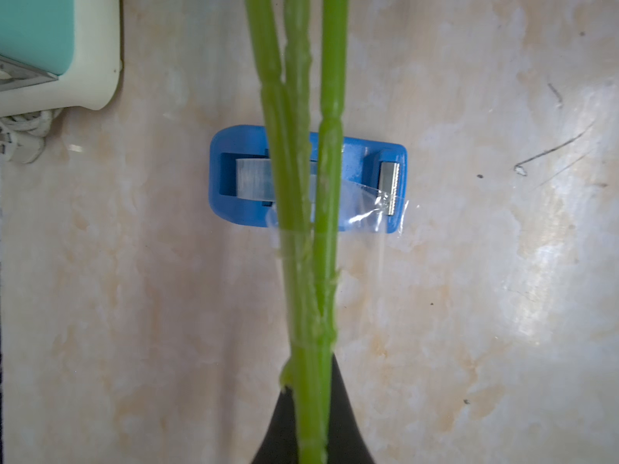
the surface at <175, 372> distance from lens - 24.0 cm
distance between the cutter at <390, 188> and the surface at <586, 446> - 19.5 cm
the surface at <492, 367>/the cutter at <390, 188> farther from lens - The surface at <492, 367>
